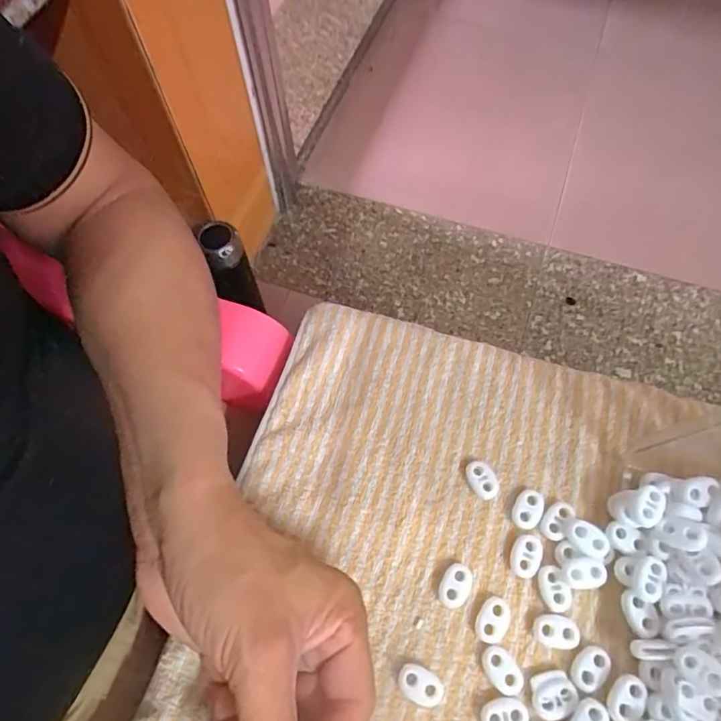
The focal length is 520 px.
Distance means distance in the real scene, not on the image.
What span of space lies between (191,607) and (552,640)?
18.0 centimetres

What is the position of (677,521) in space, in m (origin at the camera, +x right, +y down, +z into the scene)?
(0.161, 0.082, 0.263)

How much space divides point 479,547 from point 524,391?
0.100m

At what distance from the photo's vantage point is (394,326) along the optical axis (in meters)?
0.346

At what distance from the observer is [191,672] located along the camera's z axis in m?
0.263

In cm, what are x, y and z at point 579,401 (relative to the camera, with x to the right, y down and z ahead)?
(13.6, 2.5, 32.2)

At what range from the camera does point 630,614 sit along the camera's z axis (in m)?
0.262

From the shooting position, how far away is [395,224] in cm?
101.9

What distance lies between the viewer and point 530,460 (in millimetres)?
308

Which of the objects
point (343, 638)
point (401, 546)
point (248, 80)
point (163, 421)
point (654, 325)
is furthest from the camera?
point (654, 325)

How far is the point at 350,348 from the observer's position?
0.340 m

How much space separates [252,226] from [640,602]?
0.804m

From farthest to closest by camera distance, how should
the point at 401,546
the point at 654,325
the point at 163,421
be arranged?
the point at 654,325, the point at 401,546, the point at 163,421

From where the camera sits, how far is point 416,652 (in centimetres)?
26.6

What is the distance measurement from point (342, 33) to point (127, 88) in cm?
76.3

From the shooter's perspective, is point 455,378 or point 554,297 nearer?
point 455,378

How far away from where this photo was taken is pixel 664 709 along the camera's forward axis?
24.0 centimetres

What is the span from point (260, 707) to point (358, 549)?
10.4cm

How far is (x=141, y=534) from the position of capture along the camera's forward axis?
0.768 feet

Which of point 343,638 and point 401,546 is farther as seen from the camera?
point 401,546

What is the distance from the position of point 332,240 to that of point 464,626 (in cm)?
83.0

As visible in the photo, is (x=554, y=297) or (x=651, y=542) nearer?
(x=651, y=542)

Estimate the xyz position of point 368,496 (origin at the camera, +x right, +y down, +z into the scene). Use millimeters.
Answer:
(4, 79, 300)
